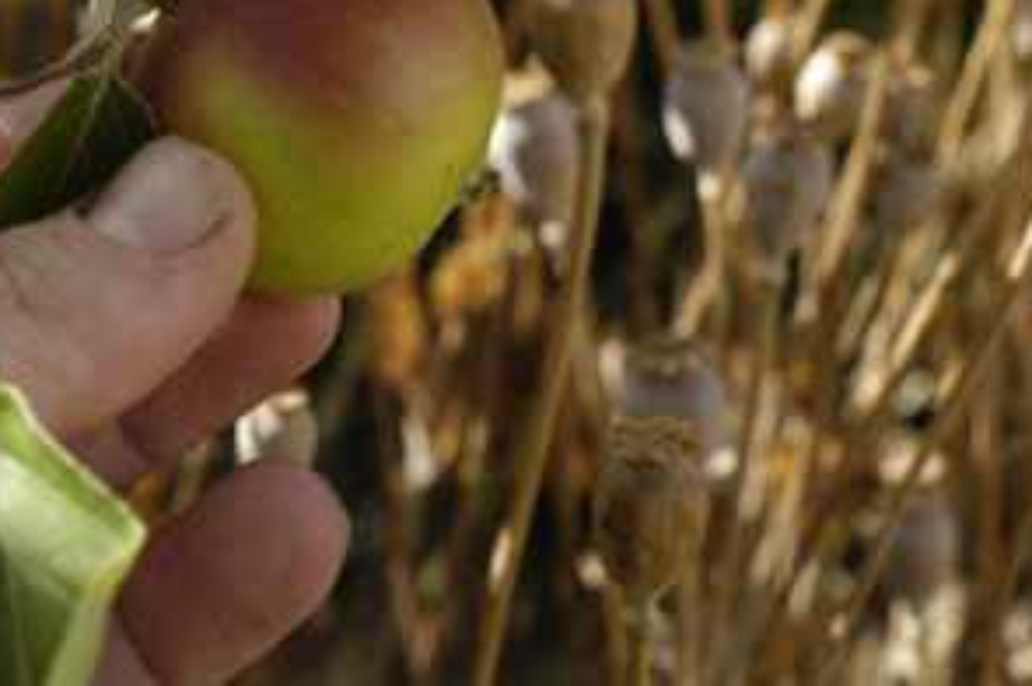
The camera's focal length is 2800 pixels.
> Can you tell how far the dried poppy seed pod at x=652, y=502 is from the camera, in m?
approx. 0.450 m
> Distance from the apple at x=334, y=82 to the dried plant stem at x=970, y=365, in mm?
approx. 167 mm
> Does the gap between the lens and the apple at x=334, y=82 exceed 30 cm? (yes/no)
yes
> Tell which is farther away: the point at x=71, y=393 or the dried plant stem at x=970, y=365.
the dried plant stem at x=970, y=365
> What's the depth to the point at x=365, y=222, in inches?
approx. 15.6 in
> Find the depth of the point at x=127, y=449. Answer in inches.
approx. 21.4 in
